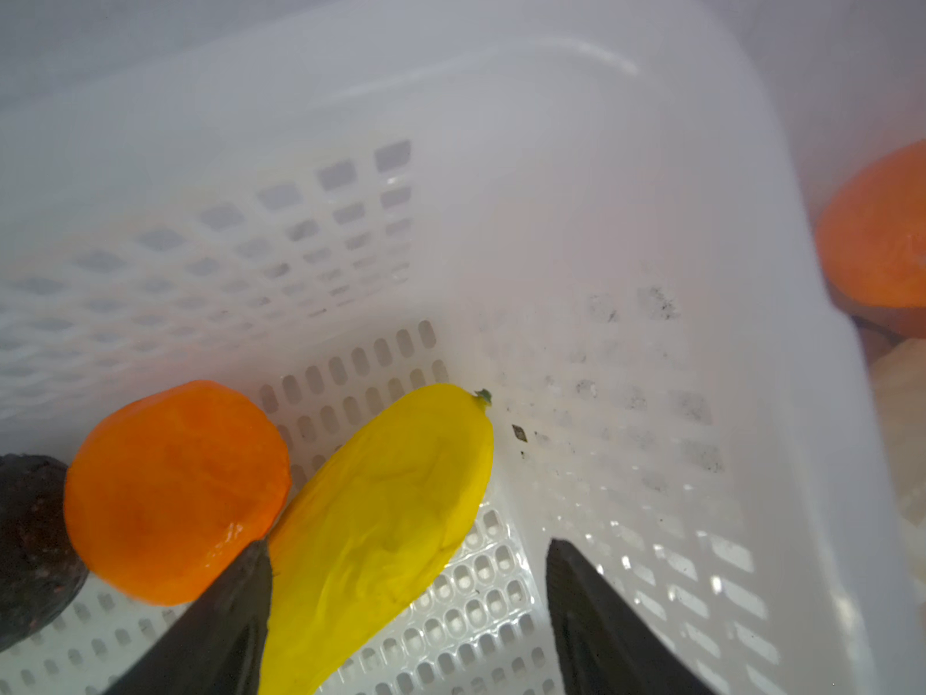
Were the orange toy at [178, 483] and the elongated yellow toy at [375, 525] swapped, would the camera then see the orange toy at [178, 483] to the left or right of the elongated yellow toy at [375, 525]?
Right.
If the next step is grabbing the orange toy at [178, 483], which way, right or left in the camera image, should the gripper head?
Left.
